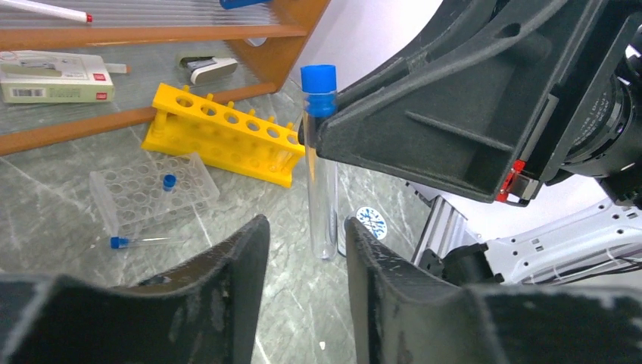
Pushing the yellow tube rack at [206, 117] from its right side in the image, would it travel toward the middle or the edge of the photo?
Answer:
The edge
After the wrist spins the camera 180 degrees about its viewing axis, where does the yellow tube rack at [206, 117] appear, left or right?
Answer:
Right
